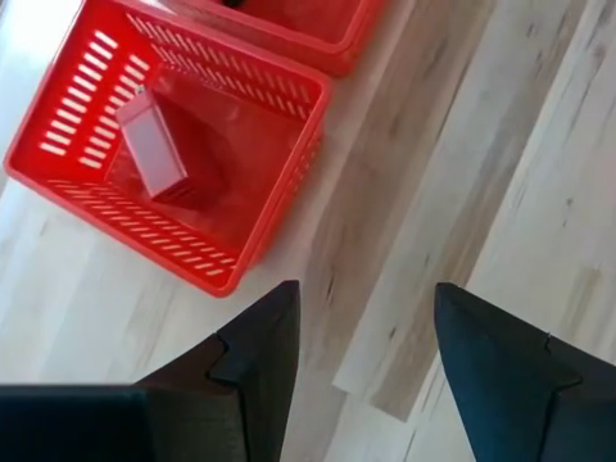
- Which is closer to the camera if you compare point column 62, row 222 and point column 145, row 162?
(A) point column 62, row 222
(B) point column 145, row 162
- B
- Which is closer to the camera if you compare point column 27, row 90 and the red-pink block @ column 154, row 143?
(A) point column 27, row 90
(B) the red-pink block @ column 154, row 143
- B
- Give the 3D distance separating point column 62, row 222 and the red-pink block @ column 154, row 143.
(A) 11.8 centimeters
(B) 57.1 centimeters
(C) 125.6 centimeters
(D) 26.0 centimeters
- A
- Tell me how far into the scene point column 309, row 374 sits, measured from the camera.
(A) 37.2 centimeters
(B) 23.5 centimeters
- B
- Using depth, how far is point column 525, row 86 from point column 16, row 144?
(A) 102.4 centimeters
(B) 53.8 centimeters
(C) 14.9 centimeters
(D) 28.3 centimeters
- D
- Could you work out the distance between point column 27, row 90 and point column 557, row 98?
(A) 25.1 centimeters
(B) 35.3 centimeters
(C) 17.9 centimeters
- B
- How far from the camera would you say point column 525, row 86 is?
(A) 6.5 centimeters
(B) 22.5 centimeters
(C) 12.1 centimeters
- B
